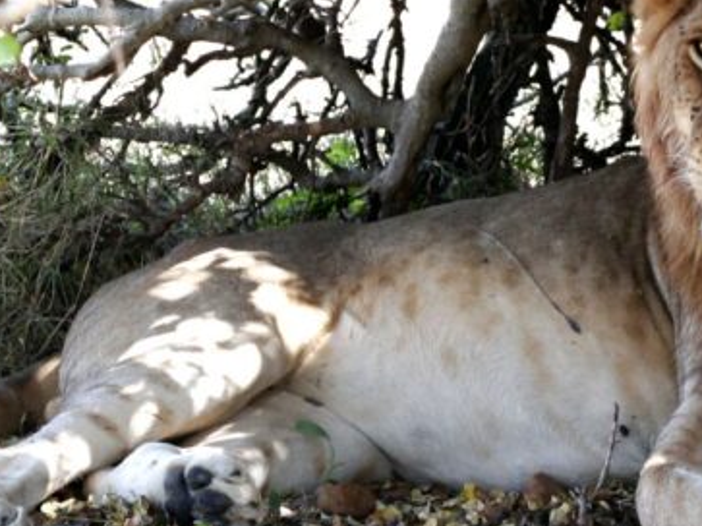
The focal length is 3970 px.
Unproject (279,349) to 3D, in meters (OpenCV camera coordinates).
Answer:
(-0.20, 0.24, 11.32)

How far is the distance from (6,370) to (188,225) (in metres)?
1.31

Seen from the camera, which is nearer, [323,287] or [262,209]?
[323,287]

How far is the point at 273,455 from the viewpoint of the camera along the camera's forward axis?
1056 cm

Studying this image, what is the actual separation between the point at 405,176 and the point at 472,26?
743mm

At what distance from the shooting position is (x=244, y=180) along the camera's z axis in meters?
13.4

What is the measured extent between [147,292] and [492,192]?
8.80 feet

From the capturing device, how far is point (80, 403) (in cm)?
1057

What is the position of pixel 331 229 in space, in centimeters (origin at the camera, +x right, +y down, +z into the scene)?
(-6, -10, 1218)

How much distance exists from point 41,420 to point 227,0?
1.69 metres

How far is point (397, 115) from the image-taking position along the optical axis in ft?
43.7

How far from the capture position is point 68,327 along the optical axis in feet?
42.1

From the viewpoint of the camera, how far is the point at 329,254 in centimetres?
1193

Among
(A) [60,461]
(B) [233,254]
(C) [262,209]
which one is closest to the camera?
(A) [60,461]

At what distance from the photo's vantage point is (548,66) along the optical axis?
14.2 m

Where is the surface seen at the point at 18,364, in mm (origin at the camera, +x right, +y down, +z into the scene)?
(-1052, 321, 12627)

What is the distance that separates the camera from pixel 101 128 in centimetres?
1310

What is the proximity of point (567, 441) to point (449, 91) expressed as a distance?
8.22ft

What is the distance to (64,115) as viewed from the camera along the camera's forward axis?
13.1 metres

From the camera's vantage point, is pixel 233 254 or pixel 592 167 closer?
pixel 233 254

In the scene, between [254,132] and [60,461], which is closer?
[60,461]

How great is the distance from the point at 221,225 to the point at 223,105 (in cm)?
437

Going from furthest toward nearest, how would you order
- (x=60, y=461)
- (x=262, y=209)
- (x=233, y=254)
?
1. (x=262, y=209)
2. (x=233, y=254)
3. (x=60, y=461)
